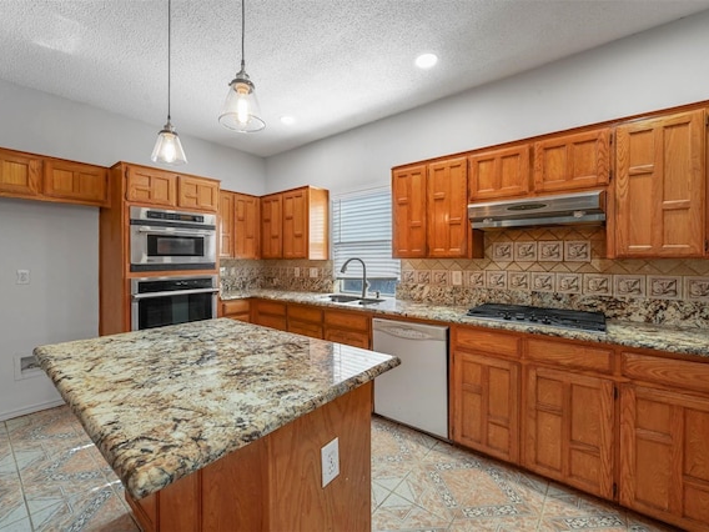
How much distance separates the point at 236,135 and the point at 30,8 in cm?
209

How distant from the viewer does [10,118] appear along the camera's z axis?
2731 millimetres

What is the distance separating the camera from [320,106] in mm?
3259

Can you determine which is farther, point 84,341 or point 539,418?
point 539,418

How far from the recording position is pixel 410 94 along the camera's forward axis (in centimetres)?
304

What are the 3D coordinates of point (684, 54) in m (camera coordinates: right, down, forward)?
(2.01, -1.29, 2.18)

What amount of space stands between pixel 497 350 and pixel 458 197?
117cm

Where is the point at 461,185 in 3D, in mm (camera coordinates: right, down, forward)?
(818, -621, 2691)

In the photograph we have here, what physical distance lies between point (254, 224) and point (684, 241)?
394 cm

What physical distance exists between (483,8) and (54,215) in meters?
3.72

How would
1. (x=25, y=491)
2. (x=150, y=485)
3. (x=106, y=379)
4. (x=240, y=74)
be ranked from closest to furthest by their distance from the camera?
(x=150, y=485)
(x=106, y=379)
(x=240, y=74)
(x=25, y=491)

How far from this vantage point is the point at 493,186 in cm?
255

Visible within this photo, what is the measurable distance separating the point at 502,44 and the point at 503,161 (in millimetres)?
781

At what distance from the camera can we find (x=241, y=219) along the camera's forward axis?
13.8 ft

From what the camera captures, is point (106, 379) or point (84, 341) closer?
point (106, 379)

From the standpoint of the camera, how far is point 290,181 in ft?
14.7

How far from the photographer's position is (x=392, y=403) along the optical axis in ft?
8.98

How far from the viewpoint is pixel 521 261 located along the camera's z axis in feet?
8.92

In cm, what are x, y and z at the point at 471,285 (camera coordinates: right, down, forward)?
(98, 16, 296)

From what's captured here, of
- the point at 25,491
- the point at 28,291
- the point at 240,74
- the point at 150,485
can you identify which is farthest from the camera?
the point at 28,291

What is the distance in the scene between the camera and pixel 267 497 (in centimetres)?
93

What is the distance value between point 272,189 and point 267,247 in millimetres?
908

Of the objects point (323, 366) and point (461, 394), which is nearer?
point (323, 366)
